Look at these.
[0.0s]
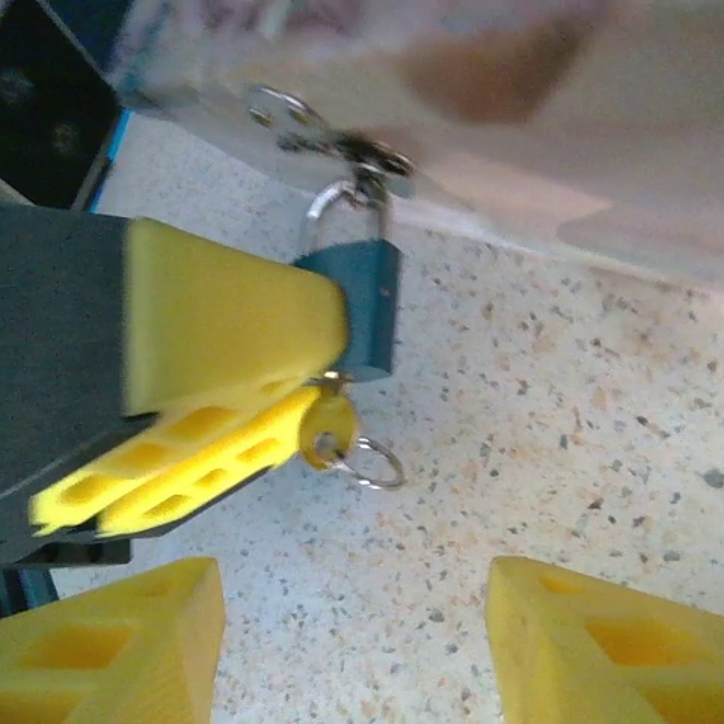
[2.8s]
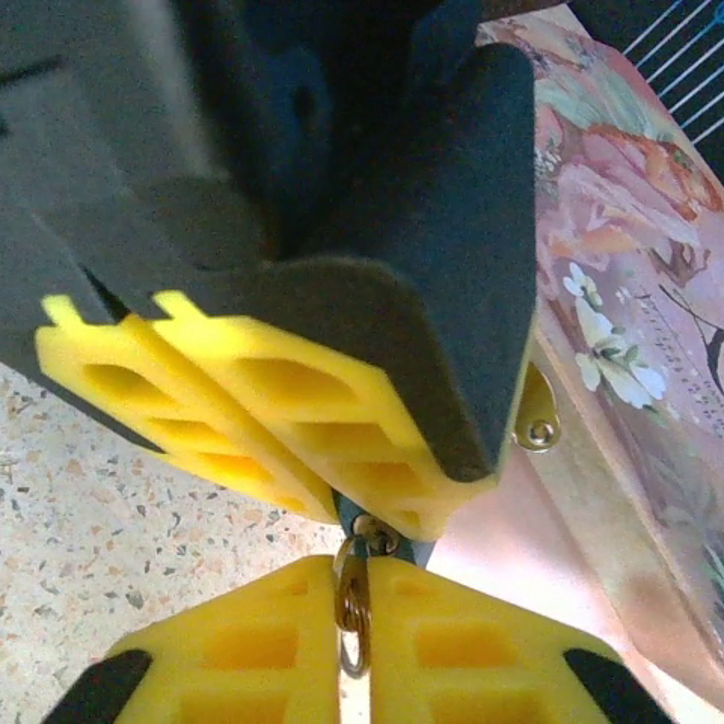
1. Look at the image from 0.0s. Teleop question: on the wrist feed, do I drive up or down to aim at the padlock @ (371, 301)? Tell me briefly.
Up in the wrist-cam view.
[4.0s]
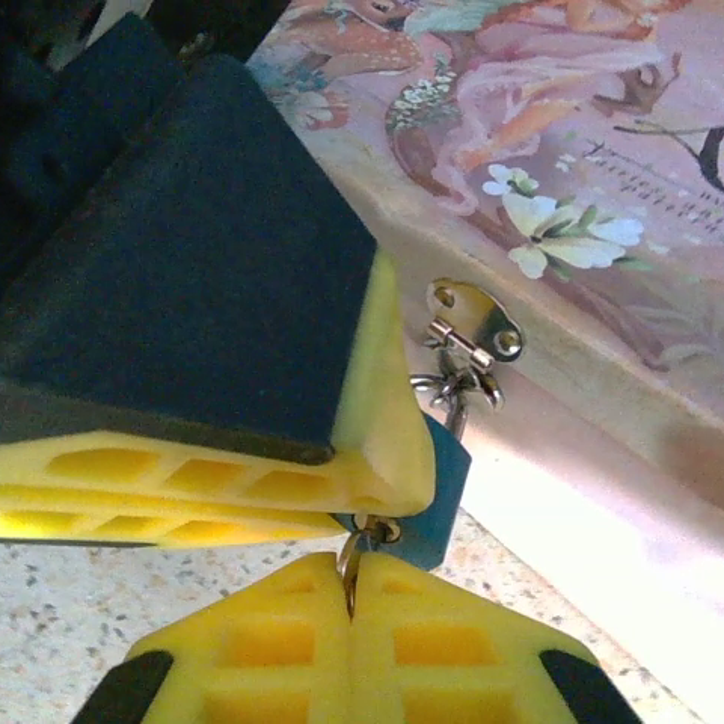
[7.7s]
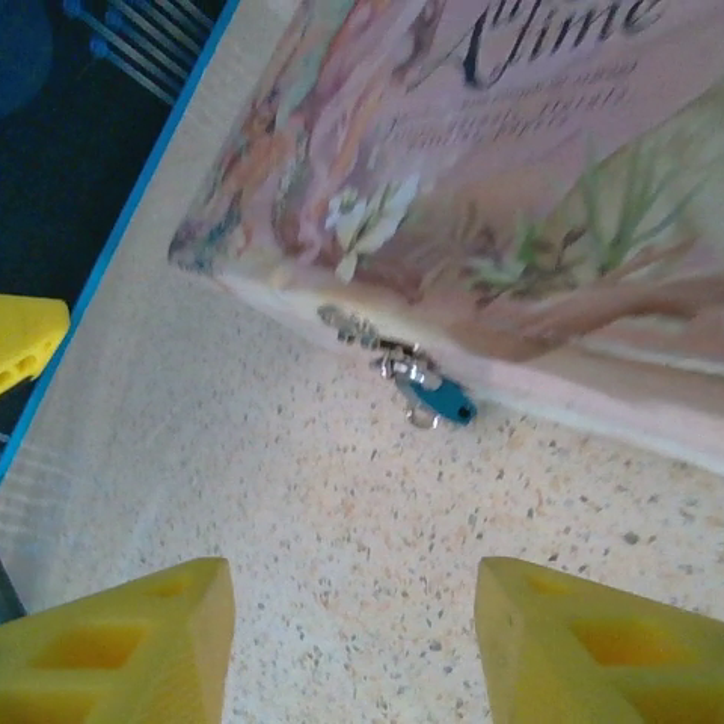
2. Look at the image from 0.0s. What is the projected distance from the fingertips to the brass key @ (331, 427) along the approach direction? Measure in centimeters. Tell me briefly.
3.7 centimeters from the fingertips.
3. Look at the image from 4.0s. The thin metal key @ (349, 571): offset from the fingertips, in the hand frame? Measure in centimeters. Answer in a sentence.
The move is 0.1 centimeters left, 0.9 centimeters up and 0.6 centimeters back.
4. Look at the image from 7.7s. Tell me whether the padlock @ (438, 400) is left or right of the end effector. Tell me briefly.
right
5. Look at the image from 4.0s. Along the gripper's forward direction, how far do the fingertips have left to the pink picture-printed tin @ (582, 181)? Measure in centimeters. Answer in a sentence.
The pink picture-printed tin @ (582, 181) is 6.5 centimeters ahead.
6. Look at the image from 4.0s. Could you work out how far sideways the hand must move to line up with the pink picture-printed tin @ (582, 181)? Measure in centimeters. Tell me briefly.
5.0 centimeters right or so.
